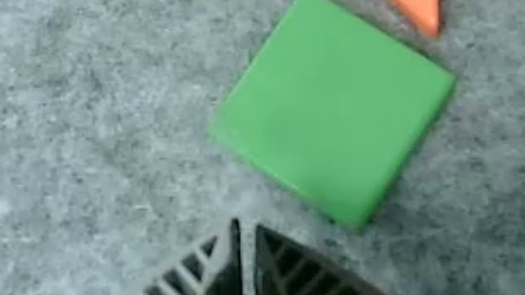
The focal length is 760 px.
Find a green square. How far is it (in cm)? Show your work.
Location: (334, 102)
Endpoints: (256, 56), (407, 157)
Apparent size = sqrt((407 - 256)^2 + (157 - 56)^2) = 182 px
Actual size ≈ 3.5 cm
Depth = focal length * actual size / apparent size = 760 * 3.5 / 182 = 14.6 cm
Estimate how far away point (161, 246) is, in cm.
15.4
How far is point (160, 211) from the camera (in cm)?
15.5
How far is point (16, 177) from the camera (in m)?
0.160
